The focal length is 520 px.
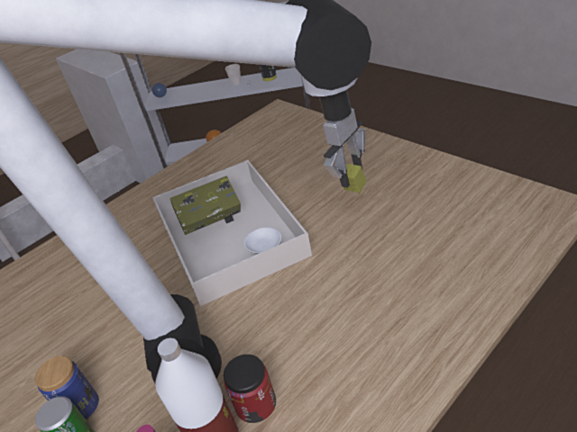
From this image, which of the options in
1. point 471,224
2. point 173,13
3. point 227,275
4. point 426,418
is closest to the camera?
point 173,13

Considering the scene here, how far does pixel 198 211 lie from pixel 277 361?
500 millimetres

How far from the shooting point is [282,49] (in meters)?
0.71

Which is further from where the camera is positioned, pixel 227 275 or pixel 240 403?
pixel 227 275

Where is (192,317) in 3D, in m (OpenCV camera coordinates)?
(-0.188, 0.199, 1.012)

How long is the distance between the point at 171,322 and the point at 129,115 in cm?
193.7

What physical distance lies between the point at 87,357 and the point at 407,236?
80.9 centimetres

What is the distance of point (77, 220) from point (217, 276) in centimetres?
48.1

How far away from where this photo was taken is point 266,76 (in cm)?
231.8

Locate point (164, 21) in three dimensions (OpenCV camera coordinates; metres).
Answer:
(-0.154, -0.243, 0.642)

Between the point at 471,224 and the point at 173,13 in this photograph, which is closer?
the point at 173,13

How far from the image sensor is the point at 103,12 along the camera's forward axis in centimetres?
61.5

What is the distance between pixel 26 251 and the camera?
2.67 m

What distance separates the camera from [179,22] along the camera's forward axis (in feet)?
2.13

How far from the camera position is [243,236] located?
1.39 m

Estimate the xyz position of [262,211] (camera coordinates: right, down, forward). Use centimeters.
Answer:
(-7.3, -1.1, 145.8)

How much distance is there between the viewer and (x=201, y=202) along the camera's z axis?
1405 millimetres

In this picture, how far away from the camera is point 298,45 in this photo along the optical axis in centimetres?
70.0

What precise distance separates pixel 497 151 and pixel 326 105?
213.1 centimetres

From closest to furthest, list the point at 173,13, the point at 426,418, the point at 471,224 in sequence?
1. the point at 173,13
2. the point at 426,418
3. the point at 471,224

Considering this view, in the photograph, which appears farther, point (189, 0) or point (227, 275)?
point (227, 275)

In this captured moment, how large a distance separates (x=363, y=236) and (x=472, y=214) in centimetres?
28.3

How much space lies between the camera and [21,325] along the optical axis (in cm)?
127.3
